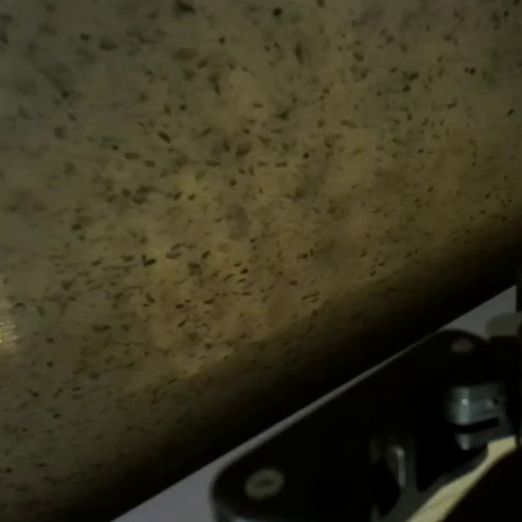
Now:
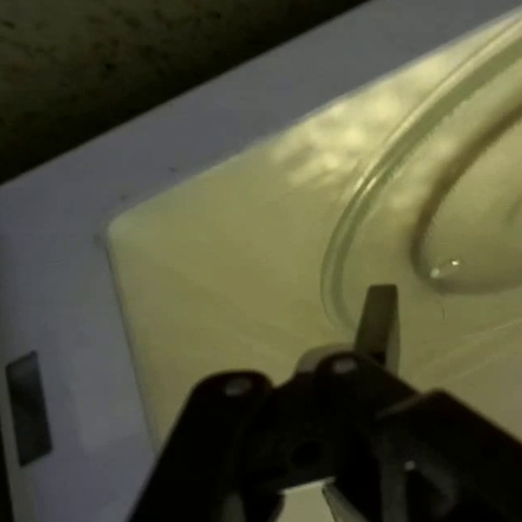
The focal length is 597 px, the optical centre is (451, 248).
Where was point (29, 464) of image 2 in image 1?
out of view
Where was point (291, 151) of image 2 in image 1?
out of view
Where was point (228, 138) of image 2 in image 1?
out of view
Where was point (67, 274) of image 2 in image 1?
out of view
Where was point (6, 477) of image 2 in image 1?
out of view
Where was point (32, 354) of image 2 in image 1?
out of view
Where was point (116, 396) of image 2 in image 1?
out of view
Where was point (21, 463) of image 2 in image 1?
out of view
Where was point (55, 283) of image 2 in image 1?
out of view
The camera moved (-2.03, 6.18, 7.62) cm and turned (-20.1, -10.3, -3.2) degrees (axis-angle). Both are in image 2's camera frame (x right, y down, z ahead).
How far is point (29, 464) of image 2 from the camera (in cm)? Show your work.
Match in image 1: out of view, so can't triangulate
Estimated depth ≈ 14.1 cm
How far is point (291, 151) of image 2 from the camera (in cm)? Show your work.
Match in image 1: out of view, so can't triangulate
Estimated depth ≈ 17.5 cm
